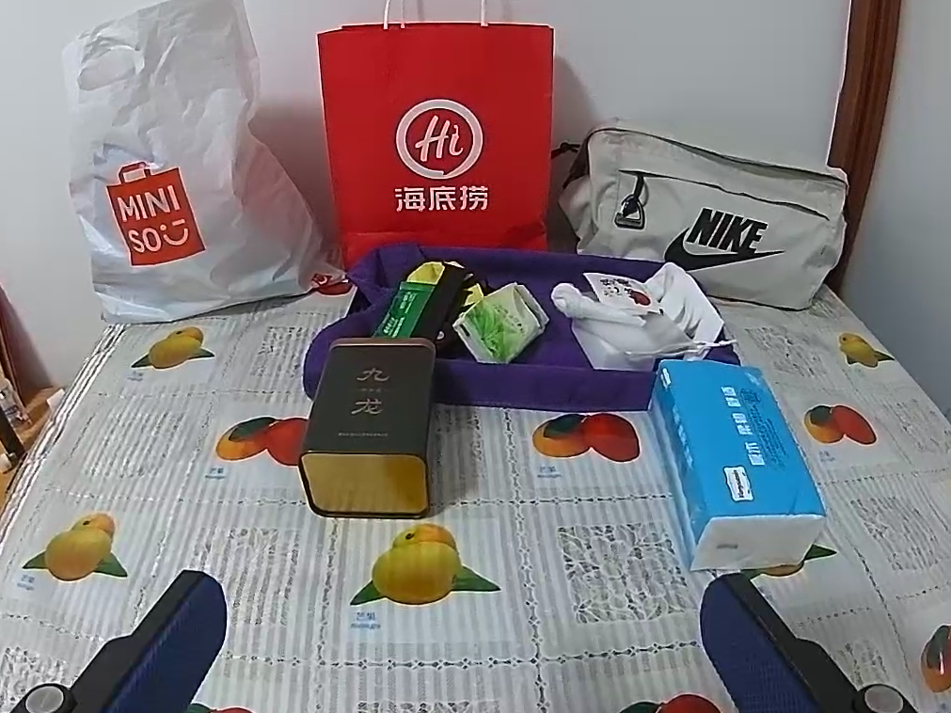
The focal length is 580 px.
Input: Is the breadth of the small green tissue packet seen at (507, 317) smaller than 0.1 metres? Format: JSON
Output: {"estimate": true}
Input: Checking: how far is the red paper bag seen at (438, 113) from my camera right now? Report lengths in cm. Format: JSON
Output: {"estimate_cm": 51.2}
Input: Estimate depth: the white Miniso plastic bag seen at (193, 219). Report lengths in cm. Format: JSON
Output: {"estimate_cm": 46.9}
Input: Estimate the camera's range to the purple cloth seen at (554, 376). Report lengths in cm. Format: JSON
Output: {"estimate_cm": 44.6}
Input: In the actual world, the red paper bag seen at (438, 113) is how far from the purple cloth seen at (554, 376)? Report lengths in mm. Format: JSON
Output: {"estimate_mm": 289}
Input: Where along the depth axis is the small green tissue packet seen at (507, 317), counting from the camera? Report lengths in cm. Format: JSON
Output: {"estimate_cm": 49.0}
